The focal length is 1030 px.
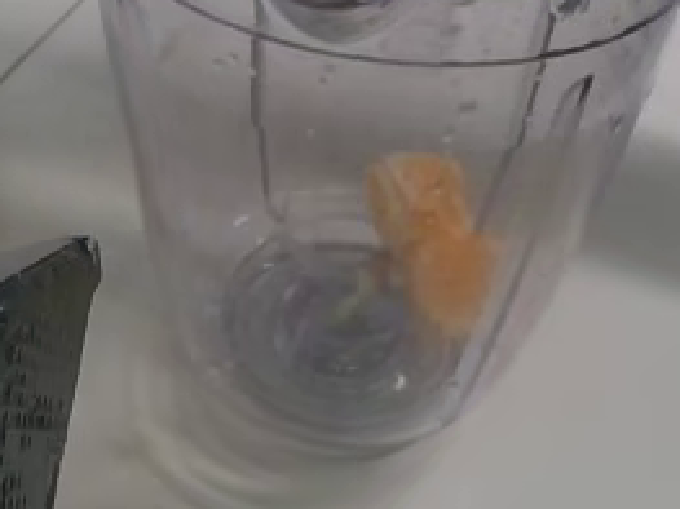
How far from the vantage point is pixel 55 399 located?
8.6 centimetres

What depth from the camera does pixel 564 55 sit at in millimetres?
173

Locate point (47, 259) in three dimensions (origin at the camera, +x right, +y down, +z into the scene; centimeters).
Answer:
(-2.5, 0.0, 8.6)

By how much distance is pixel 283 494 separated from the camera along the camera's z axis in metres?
0.287

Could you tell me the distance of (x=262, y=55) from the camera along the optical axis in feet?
0.550

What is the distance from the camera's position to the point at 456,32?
0.159 meters

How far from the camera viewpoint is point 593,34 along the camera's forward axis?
171mm

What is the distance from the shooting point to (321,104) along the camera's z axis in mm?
174

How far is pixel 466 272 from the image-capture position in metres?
0.227

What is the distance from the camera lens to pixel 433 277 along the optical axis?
226 mm

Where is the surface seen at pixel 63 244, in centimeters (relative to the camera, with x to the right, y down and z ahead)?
(-2.5, -0.1, 9.1)

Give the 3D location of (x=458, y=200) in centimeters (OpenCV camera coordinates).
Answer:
(2.4, -1.1, 20.4)
